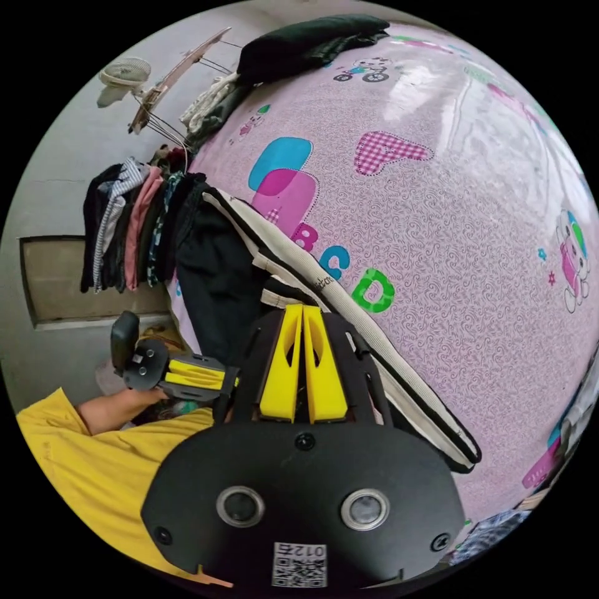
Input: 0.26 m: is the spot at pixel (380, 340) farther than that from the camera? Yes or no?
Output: No
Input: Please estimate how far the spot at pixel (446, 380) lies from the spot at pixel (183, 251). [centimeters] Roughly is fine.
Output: 47 cm
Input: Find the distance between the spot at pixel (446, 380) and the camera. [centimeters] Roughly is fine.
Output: 12 cm
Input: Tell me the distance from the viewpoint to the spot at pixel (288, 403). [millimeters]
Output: 61 mm
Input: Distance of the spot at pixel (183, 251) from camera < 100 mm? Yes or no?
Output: No
